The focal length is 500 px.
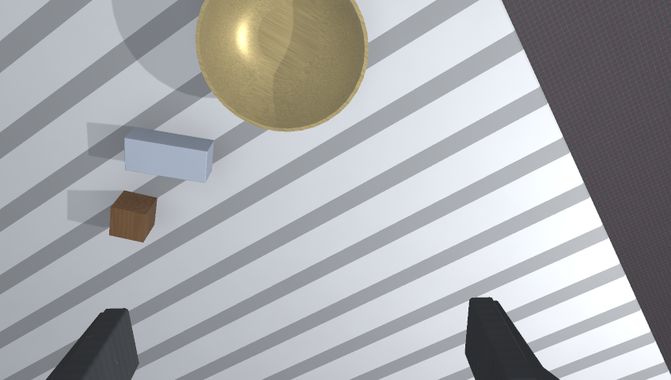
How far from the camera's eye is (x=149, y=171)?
0.468m

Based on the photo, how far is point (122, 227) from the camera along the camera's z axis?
1.612 feet

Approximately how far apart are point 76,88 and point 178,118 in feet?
0.310

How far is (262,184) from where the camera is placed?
1.656 ft

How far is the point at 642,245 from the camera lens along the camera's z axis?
1292 millimetres

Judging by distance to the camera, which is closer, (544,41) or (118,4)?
(118,4)

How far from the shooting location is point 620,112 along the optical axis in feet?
3.689

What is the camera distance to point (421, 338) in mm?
600

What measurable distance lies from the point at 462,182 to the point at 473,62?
0.119 meters

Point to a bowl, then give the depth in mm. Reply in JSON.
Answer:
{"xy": [282, 58], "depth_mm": 441}

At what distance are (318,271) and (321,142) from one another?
0.507 ft

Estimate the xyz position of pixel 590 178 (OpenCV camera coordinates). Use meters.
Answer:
(0.613, -0.028, 1.204)

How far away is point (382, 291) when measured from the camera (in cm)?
56.7

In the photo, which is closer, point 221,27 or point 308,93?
point 221,27

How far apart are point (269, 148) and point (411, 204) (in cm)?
15.5

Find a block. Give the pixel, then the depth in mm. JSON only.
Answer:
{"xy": [168, 154], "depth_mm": 460}

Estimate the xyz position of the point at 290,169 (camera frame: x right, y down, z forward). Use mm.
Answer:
(-45, -20, 496)

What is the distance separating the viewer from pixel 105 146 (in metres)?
0.488

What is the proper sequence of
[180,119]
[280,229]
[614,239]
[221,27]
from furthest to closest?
[614,239]
[280,229]
[180,119]
[221,27]
